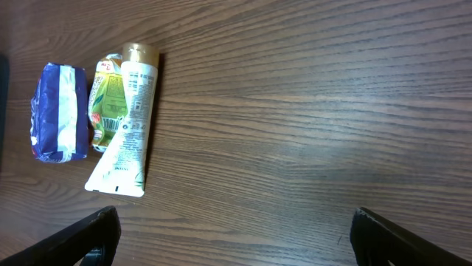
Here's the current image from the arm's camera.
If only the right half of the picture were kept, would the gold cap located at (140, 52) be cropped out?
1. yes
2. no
1
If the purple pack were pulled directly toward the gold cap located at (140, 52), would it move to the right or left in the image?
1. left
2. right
2
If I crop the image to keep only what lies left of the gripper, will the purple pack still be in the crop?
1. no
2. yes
2
